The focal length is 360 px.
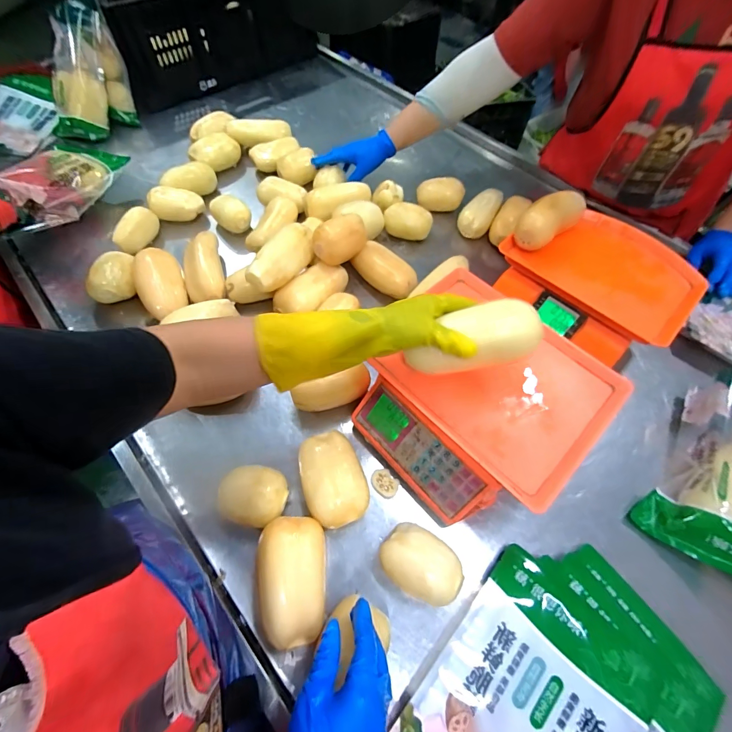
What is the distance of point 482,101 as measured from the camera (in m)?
0.717

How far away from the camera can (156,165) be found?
0.938 metres

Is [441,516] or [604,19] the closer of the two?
[441,516]

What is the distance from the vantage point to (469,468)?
44.9 cm

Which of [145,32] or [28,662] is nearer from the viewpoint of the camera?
[28,662]

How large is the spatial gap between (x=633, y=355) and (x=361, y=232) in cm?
52.6

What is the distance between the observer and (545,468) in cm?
42.3

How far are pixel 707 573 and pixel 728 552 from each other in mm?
67

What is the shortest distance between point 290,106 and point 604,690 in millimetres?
1350

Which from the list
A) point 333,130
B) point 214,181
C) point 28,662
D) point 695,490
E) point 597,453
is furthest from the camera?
point 333,130

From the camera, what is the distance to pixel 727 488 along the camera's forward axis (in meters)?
0.461

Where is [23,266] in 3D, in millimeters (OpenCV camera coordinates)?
(-638, -186, 668)

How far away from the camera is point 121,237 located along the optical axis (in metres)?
0.672

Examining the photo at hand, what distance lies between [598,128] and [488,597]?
806 millimetres

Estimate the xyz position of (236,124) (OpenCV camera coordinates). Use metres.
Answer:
(-0.308, -0.576, 0.853)

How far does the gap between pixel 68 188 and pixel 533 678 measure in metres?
1.055

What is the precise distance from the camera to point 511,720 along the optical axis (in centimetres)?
38.1

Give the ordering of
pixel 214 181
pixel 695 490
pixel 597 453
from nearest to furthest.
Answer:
pixel 695 490
pixel 597 453
pixel 214 181

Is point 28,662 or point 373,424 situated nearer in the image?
point 28,662

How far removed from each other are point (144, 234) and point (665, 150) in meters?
0.973

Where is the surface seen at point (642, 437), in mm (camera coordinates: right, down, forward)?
(445, 116, 577)

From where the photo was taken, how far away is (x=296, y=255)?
0.603 m

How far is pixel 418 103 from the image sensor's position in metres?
0.716
